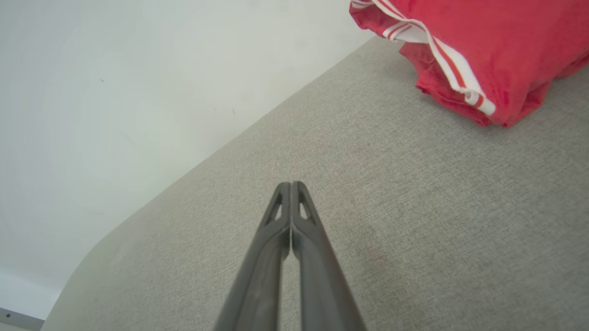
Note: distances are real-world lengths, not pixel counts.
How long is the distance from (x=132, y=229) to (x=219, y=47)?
43.4cm

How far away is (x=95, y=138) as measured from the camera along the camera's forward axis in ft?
2.082

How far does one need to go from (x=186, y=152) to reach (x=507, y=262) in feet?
2.336

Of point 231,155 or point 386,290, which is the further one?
point 231,155

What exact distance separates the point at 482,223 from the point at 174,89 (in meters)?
0.654

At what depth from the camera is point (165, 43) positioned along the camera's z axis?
549mm

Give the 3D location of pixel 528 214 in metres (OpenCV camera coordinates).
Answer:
(0.132, 0.027, 0.126)

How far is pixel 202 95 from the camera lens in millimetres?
615

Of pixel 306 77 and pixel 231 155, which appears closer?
pixel 231 155

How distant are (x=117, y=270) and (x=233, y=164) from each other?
24.6 centimetres

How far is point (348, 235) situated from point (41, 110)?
2.612ft

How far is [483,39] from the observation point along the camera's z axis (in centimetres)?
16.2

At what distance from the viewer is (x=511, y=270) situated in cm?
11.5

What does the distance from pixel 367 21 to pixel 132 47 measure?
1.775 feet

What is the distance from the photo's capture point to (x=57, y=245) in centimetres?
78.8

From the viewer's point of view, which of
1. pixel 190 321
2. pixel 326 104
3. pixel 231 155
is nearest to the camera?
pixel 190 321

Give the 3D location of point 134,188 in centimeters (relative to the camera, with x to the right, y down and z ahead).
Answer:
(-48.4, 7.1, 72.3)

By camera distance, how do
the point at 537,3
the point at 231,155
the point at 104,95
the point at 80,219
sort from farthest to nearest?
1. the point at 80,219
2. the point at 104,95
3. the point at 231,155
4. the point at 537,3

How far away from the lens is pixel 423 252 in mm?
144

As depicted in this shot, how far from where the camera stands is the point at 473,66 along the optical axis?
0.516ft

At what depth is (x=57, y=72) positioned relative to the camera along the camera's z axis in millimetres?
546

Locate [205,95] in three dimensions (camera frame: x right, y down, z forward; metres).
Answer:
(-0.224, -0.175, 0.616)
